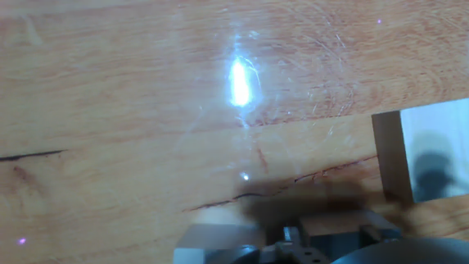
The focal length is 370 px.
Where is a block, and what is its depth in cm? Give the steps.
Position in the image: (435, 143)
Edge pixels: (429, 105), (445, 196)
Apparent size = √((445 - 429)² + (196 - 105)²) = 92 px
Actual size ≈ 5.9 cm
Depth = focal length × actual size / apparent size = 370 × 5.9 / 92 = 23.7 cm
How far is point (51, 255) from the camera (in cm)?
28.7
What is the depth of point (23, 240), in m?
0.285
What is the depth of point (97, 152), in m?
0.285
